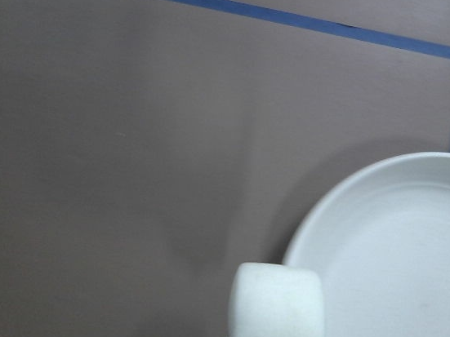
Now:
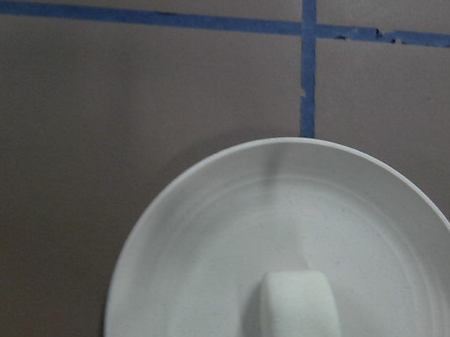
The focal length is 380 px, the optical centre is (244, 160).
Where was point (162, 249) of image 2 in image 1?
[328, 227]
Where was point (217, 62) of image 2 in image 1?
[386, 75]
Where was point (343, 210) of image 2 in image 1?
out of view
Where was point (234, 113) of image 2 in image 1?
[395, 122]
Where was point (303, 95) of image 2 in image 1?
out of view
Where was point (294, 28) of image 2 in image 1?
out of view
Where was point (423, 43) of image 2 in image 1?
out of view
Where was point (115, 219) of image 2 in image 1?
[286, 196]
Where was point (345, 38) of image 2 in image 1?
out of view
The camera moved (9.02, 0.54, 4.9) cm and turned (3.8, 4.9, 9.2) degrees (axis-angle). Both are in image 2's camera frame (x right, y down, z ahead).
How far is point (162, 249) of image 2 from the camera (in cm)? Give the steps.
Match in image 1: (328, 227)
Lens distortion: small
Corrected for the turn = (328, 227) rotated by (-3.8, -4.9, -9.2) degrees = (307, 240)
Disparity in x = 307 − 162 = 145 px
Pixels from centre = 307 − 244 = 63 px
Depth = (focal length × move right − pixels from centre × move ahead) ÷ disparity = (380 × 9.02 − 63 × 4.9) ÷ 145 = (3427.6 − 308.7) ÷ 145 = 3118.9 ÷ 145 = 21.5 cm
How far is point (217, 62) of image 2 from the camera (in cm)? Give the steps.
Match in image 1: (386, 75)
Lens distortion: small
Corrected for the turn = (386, 75) rotated by (-3.8, -4.9, -9.2) degrees = (336, 85)
Disparity in x = 336 − 217 = 119 px
Pixels from centre = 336 − 244 = 92 px
Depth = (focal length × move right − pixels from centre × move ahead) ÷ disparity = (380 × 9.02 − 92 × 4.9) ÷ 119 = (3427.6 − 450.8) ÷ 119 = 2976.8 ÷ 119 = 25.0 cm
